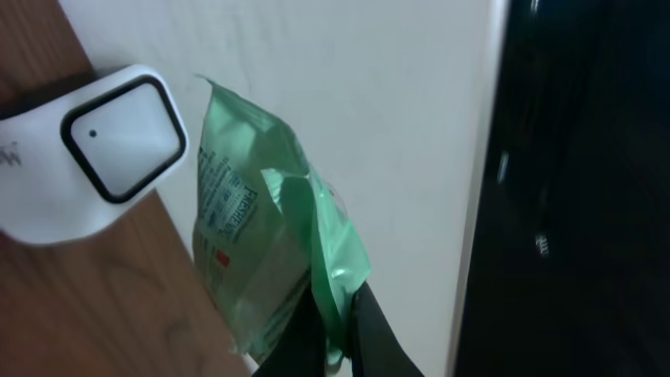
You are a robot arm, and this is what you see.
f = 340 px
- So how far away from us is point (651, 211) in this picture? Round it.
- 75 cm
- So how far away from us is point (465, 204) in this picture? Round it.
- 39 cm
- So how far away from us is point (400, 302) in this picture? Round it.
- 49 cm
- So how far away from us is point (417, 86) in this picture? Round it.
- 31 cm
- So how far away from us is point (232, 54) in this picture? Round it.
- 30 cm
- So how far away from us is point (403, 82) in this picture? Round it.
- 31 cm
